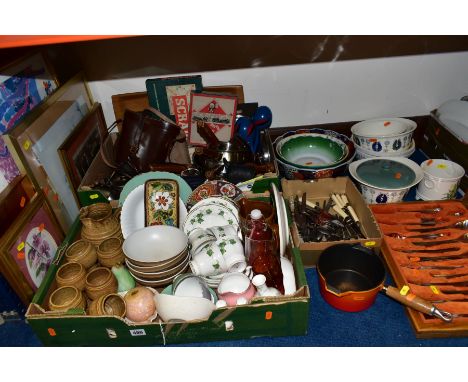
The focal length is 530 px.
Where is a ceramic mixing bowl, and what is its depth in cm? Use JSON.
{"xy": [316, 172], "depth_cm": 132.9}
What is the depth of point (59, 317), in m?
0.981
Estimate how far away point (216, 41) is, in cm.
138.4
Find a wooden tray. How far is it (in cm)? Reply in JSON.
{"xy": [143, 98], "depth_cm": 144.6}
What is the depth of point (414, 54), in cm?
144.5
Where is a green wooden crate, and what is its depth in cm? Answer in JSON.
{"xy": [170, 332], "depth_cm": 100.7}
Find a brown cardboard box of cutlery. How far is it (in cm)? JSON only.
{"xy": [321, 196], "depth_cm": 135.3}
